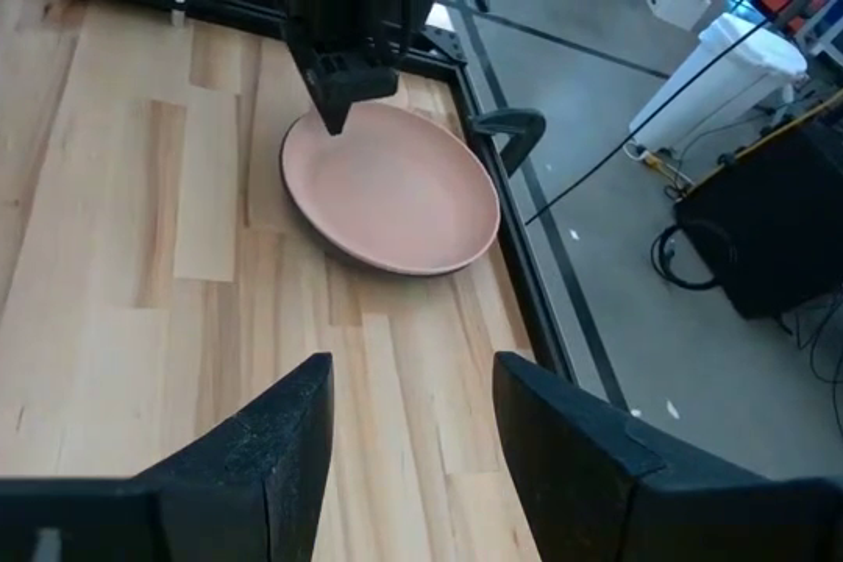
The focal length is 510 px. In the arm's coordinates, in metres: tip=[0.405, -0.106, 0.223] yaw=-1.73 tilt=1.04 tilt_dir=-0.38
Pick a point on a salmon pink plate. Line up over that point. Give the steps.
Salmon pink plate: at (398, 188)
Going straight down, the gripper lands at: (242, 547)
Error right in the image ≈ 0.098 m
Error up in the image ≈ 0.313 m
Image right, in the arm's axes = (cos(yaw), sin(yaw)) = (cos(-1.73), sin(-1.73)) = (-0.159, -0.987)
Image up, in the arm's axes = (-sin(yaw), cos(yaw)) = (0.987, -0.159)
Move = error right × image right + error up × image up = 0.098 × (-0.159, -0.987) + 0.313 × (0.987, -0.159) = (0.293, -0.146) m
Goal = tip + move = (0.405, -0.106) + (0.293, -0.146) = (0.698, -0.252) m
Length of the move = √(0.293² + (-0.146)²) = 0.327 m
Lined up already (within 0.02 m)? 0.327 ≥ 0.02, so no
